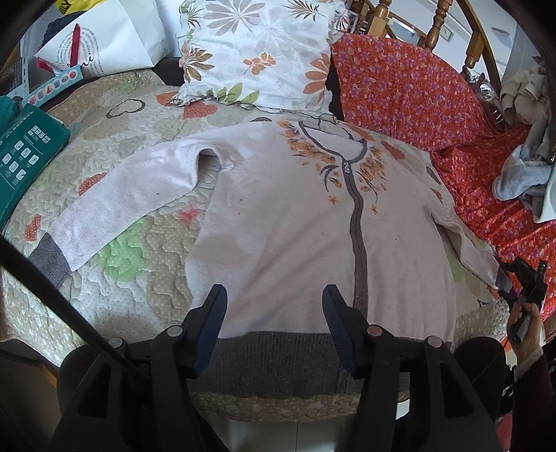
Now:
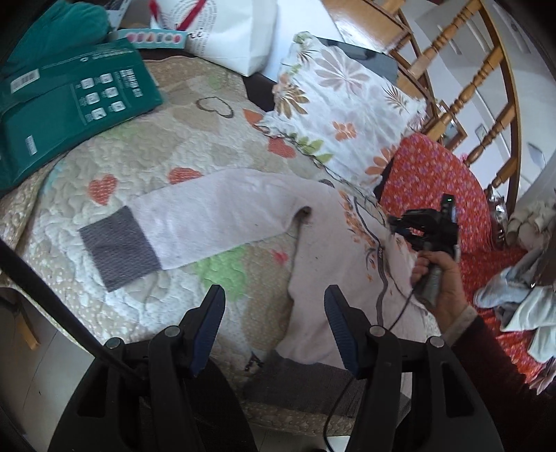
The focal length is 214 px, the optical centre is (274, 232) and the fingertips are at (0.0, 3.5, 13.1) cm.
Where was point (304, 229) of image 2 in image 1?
[222, 174]
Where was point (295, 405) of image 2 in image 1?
[250, 391]
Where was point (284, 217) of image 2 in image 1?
[191, 172]
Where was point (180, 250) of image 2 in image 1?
[83, 248]
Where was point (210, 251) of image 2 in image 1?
[106, 239]
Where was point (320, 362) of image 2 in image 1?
[257, 330]
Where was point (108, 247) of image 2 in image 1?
[38, 271]
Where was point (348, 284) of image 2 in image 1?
[298, 217]
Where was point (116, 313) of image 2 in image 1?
[56, 323]
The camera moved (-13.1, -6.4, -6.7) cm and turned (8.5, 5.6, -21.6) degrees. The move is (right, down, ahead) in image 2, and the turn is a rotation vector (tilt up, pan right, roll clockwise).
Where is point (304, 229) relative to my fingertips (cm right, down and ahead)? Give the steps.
Same point in image 1: (222, 174)
Lens distortion: small
Without the rotation = (222, 174) rotated by (-8.5, -5.6, 21.6) degrees = (221, 187)
Parallax in x = 221 - 304 = -83 px
Pixels from centre = 221 - 274 = -53 px
Depth = (focal length * move right - pixels from centre * move ahead) / parallax = (214 * (-13.1) - (-53) * (-6.7)) / (-83) = (-2803.4 - 355.1) / (-83) = -3158.5 / (-83) = 38.1 cm
Right of the camera ~ 5.4 cm
Down from the camera ~ -0.7 cm
From the fingertips = (right, down, depth) - fingertips = (5.4, -0.7, 38.1) - (0.0, 3.5, 13.1) = (5.4, -4.2, 25.0) cm
If I closed now, would that point be between the fingertips? no
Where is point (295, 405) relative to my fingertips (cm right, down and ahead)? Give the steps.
Same point in image 1: (250, 391)
Lens distortion: too large to triangulate
Depth by eye ~ 20.1 cm
Right of the camera ~ 2.6 cm
Down from the camera ~ 21.3 cm
From the fingertips = (right, down, depth) - fingertips = (2.6, 21.3, 20.1) - (0.0, 3.5, 13.1) = (2.6, 17.8, 7.0) cm
If I closed now, would that point be between the fingertips? no
